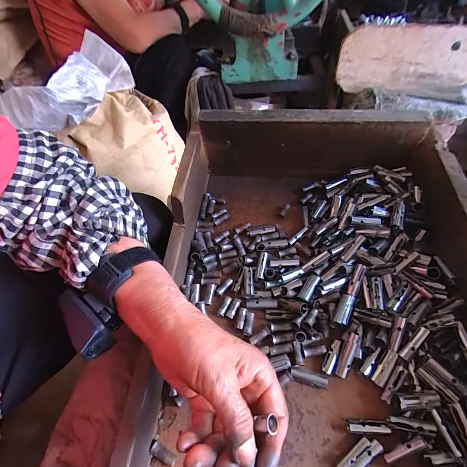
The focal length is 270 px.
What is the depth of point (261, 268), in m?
0.34
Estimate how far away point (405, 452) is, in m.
0.23
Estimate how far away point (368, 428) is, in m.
0.25
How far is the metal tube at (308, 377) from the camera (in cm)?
28.1
